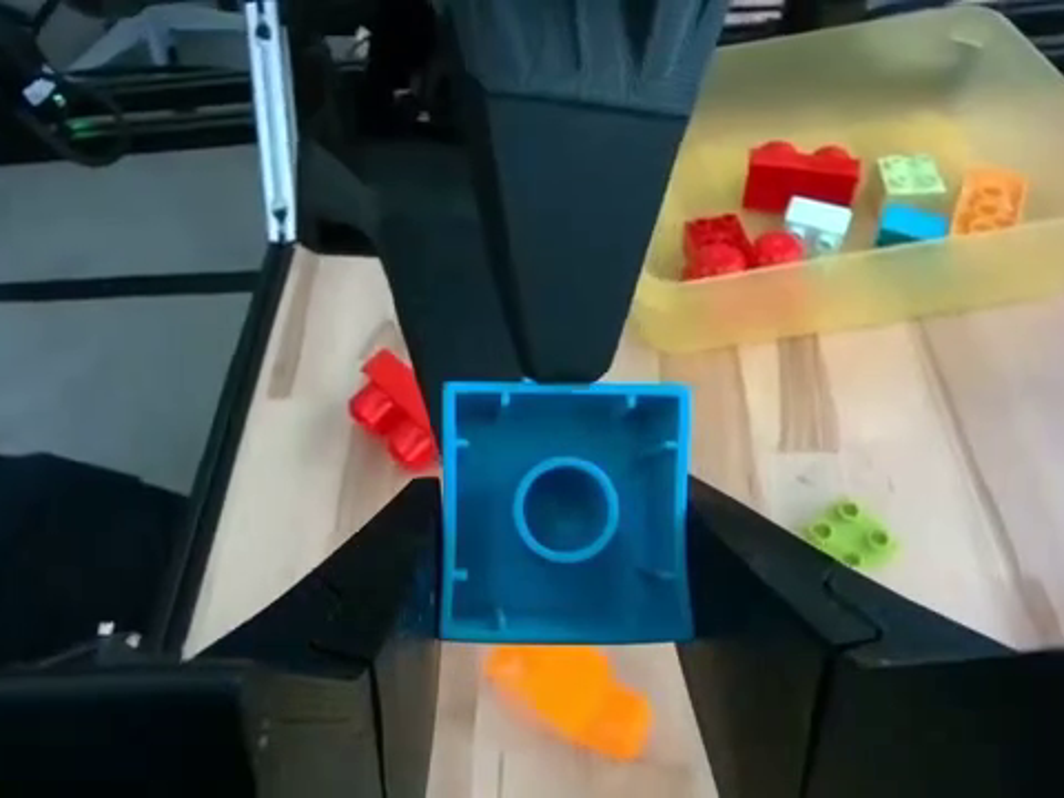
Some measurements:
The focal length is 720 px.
Query: Before I do anything, I need to know how wide the blue block @ (566,515) is.
(A) 9 cm
(B) 3 cm
(C) 5 cm
(D) 16 cm
Result: (B)
Query: In terms of depth, which comes first from the camera: the blue block @ (566,515) or the orange block @ (564,688)?
(A) the orange block
(B) the blue block
Result: (B)
